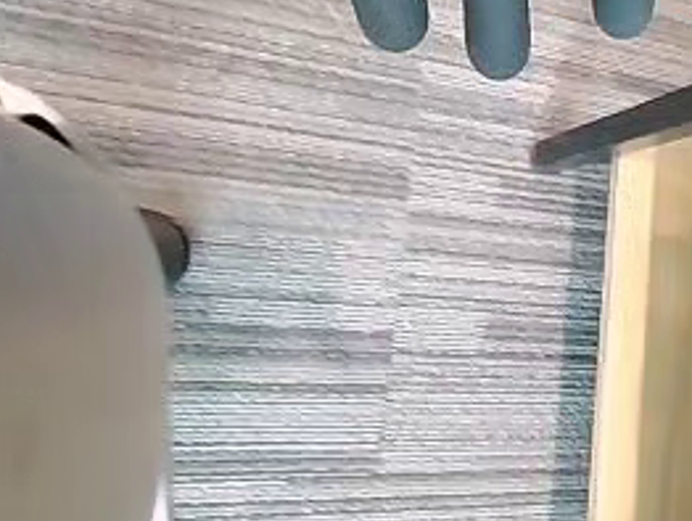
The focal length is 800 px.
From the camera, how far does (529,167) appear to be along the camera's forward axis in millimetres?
616

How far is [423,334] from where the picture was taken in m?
0.597

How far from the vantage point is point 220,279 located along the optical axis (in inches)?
22.27

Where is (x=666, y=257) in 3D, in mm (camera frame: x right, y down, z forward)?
(221, 0, 523)

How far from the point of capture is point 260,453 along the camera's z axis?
57.4 centimetres

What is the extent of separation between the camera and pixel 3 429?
0.592ft

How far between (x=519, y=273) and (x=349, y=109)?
0.593ft

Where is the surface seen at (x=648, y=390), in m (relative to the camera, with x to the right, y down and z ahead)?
(0.205, 0.090, 0.524)

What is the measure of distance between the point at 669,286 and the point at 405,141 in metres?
0.220

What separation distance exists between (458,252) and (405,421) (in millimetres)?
128

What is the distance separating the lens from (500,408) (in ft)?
2.003

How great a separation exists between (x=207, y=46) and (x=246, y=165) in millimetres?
84

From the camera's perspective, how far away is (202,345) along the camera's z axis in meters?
0.564

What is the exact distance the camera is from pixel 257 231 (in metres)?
0.570

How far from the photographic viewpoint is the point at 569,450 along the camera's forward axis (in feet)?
2.046

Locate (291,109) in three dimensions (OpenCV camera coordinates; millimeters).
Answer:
(-36, -107, 574)

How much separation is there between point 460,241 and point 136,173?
22.7 cm
